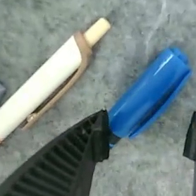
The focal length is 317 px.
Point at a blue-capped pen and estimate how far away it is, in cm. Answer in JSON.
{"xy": [150, 91], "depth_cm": 12.2}
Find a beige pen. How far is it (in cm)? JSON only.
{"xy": [29, 105], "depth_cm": 13.1}
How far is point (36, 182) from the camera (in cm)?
9.4
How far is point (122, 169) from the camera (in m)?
0.14
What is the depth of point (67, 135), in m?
0.11
